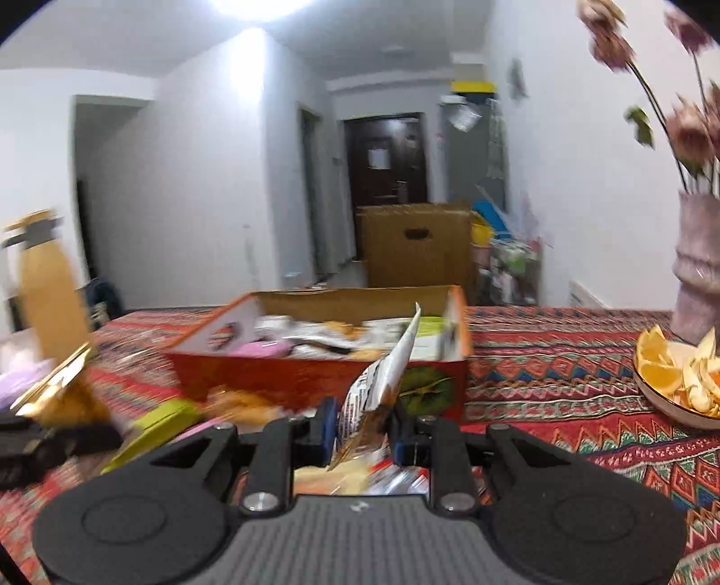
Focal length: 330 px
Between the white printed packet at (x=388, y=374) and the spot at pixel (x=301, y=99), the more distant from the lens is the spot at pixel (x=301, y=99).
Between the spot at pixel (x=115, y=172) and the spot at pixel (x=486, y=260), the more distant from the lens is the spot at pixel (x=115, y=172).
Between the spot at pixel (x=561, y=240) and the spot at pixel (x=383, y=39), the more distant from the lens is the spot at pixel (x=383, y=39).
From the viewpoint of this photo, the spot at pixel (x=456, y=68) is 273 centimetres away.
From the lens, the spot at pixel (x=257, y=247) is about 277 centimetres away.
